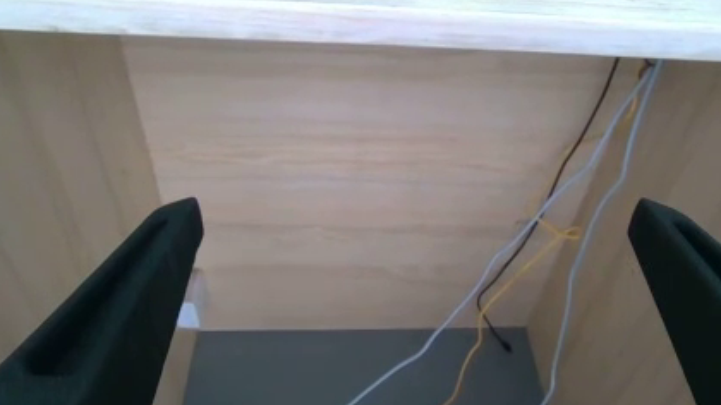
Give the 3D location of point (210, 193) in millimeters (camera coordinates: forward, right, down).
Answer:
(915, -241, -12)

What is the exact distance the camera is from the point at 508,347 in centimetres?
116.6

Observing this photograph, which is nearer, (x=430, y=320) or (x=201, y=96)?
(x=201, y=96)

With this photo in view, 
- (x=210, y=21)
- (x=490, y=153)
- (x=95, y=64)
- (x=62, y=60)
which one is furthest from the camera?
(x=490, y=153)

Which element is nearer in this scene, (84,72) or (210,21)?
(210,21)

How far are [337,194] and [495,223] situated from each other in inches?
11.63

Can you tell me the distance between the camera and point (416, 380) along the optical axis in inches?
43.71

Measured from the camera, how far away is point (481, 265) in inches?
42.50

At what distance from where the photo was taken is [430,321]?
47.33 inches

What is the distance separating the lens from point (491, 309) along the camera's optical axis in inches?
45.84

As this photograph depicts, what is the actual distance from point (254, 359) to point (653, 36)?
1.021 m

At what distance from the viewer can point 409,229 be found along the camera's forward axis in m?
0.999

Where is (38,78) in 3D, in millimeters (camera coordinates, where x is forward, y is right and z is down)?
(537, -299, -114)

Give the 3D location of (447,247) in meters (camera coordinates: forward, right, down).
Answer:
(1.042, 0.163, 0.089)

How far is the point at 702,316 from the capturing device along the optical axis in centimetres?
10.1

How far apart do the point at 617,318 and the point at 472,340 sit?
381 millimetres

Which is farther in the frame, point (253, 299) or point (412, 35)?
point (253, 299)

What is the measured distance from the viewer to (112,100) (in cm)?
70.5

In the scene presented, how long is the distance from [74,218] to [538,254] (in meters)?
0.785

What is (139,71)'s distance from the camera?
754 mm

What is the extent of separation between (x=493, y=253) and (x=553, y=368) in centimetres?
25.7

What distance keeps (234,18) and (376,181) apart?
68.7 cm

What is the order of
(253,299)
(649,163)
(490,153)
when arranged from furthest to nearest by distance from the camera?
1. (253,299)
2. (490,153)
3. (649,163)
